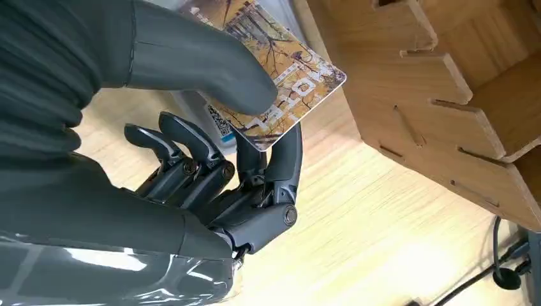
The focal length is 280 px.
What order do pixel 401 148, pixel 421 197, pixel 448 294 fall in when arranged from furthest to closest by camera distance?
pixel 448 294, pixel 421 197, pixel 401 148

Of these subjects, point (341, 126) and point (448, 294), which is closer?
point (341, 126)

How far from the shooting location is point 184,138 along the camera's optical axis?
150 mm

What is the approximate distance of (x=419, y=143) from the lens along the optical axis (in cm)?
15.1

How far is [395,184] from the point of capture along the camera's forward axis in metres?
0.269

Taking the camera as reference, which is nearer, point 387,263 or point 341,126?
point 341,126

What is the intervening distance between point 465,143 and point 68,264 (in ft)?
0.476

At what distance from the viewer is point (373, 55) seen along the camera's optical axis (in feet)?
0.484

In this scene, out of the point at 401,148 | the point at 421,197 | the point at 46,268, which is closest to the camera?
the point at 46,268

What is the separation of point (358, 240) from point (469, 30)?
0.204 m

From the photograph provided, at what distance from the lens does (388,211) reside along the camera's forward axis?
0.281 m

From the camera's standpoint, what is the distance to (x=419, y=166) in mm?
165

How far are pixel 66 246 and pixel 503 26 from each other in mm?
235

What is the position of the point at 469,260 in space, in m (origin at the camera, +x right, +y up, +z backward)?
(0.272, -0.145, -0.374)

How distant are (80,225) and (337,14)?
160 mm

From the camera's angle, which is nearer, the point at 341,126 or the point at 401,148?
the point at 401,148

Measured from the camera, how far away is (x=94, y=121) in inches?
7.09

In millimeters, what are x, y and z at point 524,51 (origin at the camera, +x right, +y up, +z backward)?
(155, 64, -167)

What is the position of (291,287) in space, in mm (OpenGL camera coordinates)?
(21, -134, -277)

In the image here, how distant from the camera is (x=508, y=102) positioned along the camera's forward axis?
13.8 centimetres

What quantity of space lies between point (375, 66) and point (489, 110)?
0.061 metres

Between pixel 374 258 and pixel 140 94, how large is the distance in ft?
0.923

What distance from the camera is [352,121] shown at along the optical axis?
22.5cm
